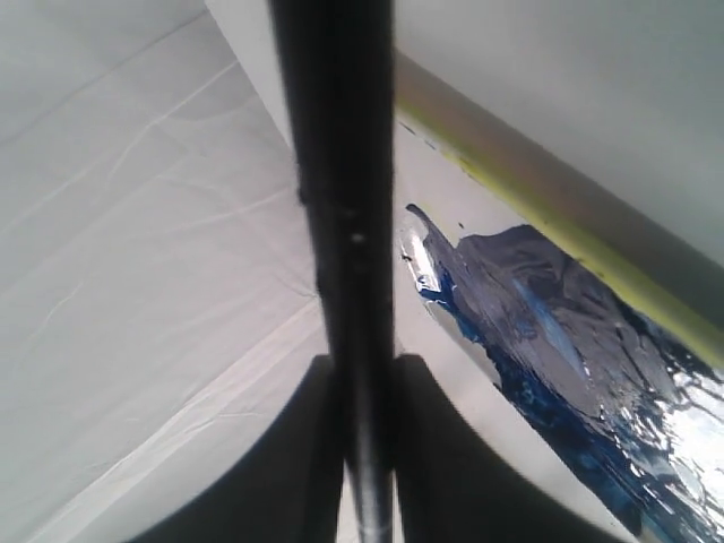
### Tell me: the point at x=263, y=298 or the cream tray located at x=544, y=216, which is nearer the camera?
The cream tray located at x=544, y=216

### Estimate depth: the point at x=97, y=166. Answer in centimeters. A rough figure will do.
49 cm

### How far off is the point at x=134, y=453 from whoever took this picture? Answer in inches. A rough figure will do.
29 in

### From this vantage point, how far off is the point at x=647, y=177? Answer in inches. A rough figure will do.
4 in

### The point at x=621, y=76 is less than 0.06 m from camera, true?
No

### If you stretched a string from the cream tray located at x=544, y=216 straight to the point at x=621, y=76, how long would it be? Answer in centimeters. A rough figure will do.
4 cm

